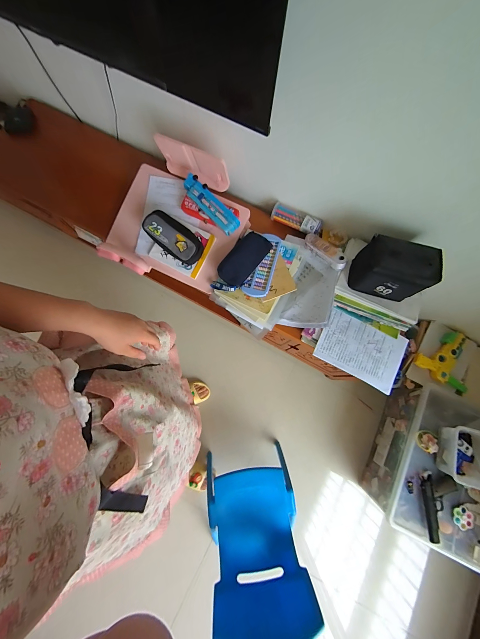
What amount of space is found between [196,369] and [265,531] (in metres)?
0.78

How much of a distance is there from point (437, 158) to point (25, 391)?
3.834 ft

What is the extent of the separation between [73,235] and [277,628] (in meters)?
1.70

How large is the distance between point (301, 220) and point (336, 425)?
1074 millimetres

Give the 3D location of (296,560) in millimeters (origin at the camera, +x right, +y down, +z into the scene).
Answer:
(182, 784, 801)

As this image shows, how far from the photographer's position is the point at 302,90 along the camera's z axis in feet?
2.46

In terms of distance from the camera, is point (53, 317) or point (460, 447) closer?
point (53, 317)

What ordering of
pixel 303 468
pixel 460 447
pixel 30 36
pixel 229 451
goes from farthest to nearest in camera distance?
pixel 303 468 > pixel 229 451 > pixel 460 447 > pixel 30 36

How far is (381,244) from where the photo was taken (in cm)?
71.9

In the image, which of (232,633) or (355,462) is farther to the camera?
(355,462)

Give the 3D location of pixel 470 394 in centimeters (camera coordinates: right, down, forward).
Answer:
(97.1, 31.6, 103.9)

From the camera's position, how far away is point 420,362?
1057 mm

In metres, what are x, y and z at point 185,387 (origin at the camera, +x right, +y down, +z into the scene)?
(-0.175, 0.218, 0.798)

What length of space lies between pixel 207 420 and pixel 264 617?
716 millimetres

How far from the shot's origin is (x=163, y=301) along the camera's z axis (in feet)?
4.54

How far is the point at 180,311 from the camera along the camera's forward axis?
4.576 feet

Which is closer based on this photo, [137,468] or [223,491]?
[137,468]

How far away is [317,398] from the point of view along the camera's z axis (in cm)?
139.7

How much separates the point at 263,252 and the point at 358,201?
1.505ft

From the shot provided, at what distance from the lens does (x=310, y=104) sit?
780mm

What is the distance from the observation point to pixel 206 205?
826mm

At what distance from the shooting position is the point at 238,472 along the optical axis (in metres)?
0.93

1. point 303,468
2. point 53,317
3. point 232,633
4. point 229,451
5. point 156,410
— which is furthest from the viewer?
point 303,468
